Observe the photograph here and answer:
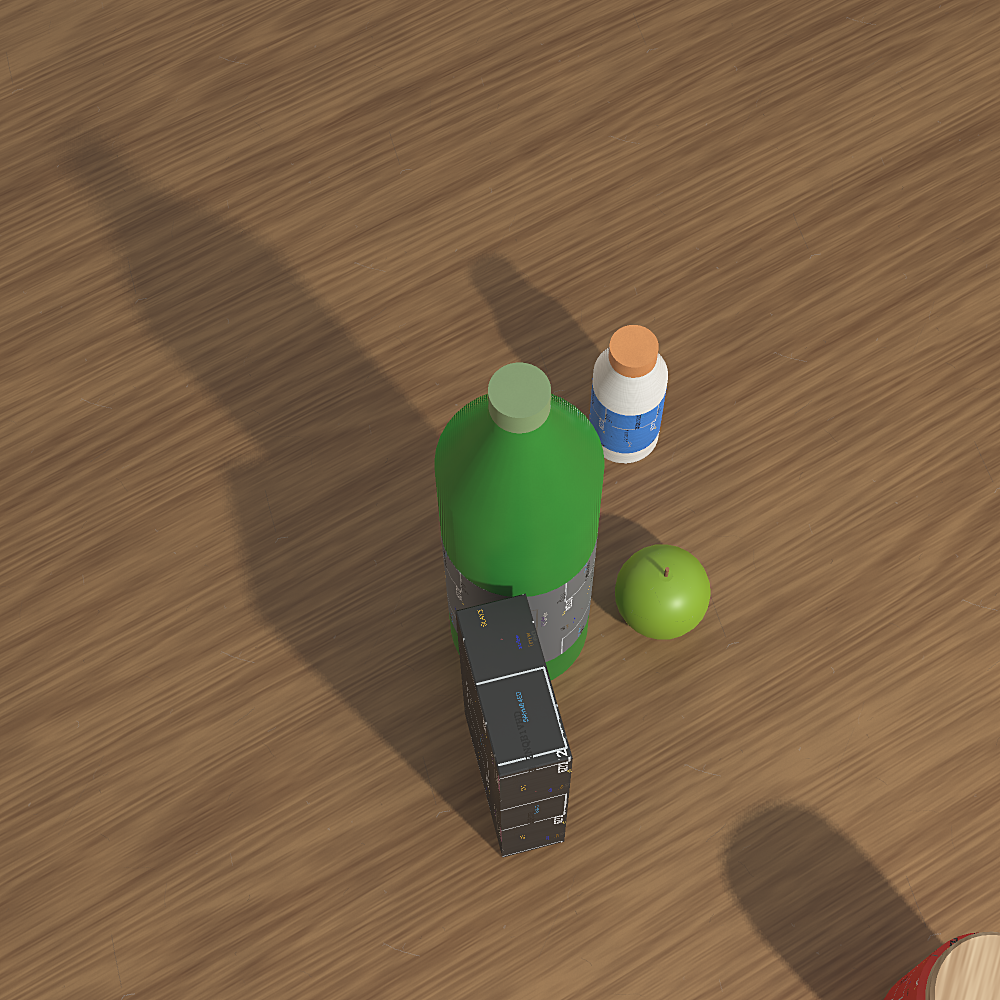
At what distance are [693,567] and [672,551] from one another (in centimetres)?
1.6

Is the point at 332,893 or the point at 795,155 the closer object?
the point at 332,893

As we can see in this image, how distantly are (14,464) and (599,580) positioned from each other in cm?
39.8

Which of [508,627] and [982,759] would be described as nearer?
[508,627]

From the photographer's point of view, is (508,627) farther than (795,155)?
No

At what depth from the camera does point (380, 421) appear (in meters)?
1.157

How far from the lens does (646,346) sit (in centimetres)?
104.7

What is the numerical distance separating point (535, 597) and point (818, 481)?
0.925ft

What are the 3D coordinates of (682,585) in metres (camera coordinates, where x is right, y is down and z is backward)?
(0.112, 0.052, -1.047)

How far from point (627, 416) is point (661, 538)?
0.296ft

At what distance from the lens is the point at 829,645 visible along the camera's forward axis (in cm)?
108.7

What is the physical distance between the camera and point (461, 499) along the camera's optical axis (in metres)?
0.865

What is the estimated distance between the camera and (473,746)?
1060mm

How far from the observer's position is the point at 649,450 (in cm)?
114.0

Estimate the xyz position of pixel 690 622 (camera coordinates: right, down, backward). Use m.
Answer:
(0.117, 0.076, -1.056)

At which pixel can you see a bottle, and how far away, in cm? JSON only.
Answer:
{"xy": [629, 394], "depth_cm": 106.3}

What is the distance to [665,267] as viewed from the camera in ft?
3.957

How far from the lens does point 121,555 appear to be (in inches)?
44.00
